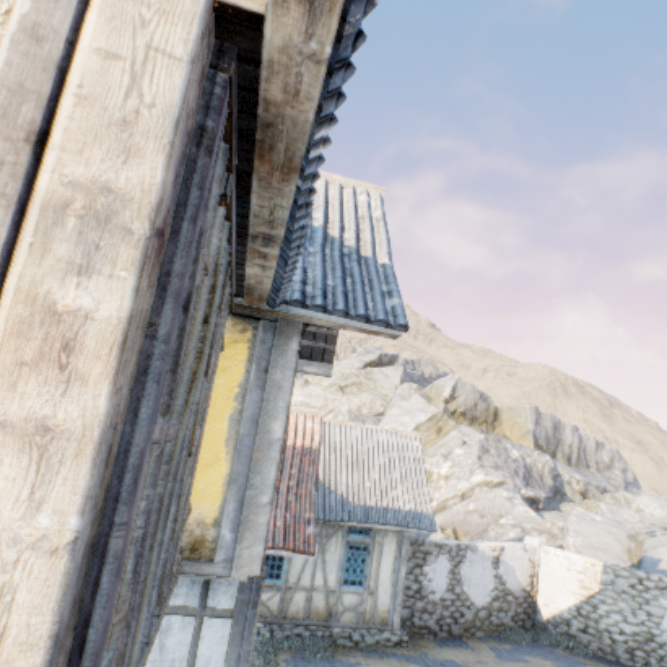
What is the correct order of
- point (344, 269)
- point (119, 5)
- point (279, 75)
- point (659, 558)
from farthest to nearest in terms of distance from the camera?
point (659, 558) → point (344, 269) → point (279, 75) → point (119, 5)

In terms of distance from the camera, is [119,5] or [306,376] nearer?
[119,5]

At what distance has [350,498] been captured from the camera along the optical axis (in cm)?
1607

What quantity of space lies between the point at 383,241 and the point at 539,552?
16.0 metres

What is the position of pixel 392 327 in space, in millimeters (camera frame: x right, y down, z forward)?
(735, -62, 6180)

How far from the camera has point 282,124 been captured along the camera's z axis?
246cm

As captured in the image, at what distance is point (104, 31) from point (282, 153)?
105 cm

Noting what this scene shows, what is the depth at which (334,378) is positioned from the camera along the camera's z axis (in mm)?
49812

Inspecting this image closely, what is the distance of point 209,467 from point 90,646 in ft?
14.2

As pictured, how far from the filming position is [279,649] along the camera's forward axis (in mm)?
13818

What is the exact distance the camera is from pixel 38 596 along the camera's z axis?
1.45 m

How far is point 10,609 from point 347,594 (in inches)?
620

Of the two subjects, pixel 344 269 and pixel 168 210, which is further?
pixel 344 269

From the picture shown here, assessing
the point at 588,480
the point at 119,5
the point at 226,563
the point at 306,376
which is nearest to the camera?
the point at 119,5

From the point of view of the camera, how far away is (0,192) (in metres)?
1.58

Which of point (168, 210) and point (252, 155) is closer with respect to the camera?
point (168, 210)

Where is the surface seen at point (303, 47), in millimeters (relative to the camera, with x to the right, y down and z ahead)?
(-101, -1055, 1966)

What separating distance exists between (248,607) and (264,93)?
5856 millimetres

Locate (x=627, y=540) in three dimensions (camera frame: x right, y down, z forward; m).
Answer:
(11.96, 8.43, 19.98)

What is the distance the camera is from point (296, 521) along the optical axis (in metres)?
11.2

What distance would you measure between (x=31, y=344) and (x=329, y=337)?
9.04 meters

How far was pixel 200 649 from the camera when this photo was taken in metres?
6.09

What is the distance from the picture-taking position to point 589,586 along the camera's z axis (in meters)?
17.2
